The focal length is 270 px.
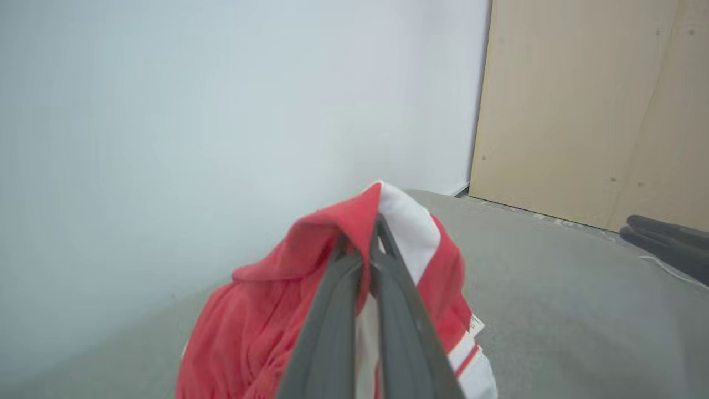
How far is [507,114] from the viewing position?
1185mm

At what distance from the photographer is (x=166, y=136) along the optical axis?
0.426 metres

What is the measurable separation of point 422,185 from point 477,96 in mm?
572

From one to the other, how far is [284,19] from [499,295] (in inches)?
24.46

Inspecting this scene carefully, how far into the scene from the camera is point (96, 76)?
349mm

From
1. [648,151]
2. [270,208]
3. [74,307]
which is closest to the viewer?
[74,307]

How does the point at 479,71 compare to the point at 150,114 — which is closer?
the point at 150,114

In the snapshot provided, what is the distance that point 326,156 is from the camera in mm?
679

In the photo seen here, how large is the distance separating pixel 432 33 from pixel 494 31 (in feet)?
1.426

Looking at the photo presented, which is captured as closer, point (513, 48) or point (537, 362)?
point (537, 362)

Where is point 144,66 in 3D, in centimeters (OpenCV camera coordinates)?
(-31.2, -21.5, 38.6)

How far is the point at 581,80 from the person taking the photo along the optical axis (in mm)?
998

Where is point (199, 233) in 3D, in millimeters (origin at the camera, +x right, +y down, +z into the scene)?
(-287, 42, 493)

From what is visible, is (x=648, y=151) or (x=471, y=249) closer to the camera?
(x=471, y=249)

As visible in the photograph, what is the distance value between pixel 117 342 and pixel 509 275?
50.2cm

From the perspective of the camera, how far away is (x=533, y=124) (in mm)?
1143

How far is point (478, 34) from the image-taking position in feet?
3.741

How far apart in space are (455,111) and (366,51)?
1.867 ft

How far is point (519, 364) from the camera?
256 millimetres

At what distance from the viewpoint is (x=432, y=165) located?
1079mm

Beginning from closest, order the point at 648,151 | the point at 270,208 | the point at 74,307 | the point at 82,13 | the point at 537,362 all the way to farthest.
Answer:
the point at 537,362 → the point at 82,13 → the point at 74,307 → the point at 270,208 → the point at 648,151

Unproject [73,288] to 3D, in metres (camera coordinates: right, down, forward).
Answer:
(-0.411, 0.115, 0.374)

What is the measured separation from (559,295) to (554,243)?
15.6 centimetres
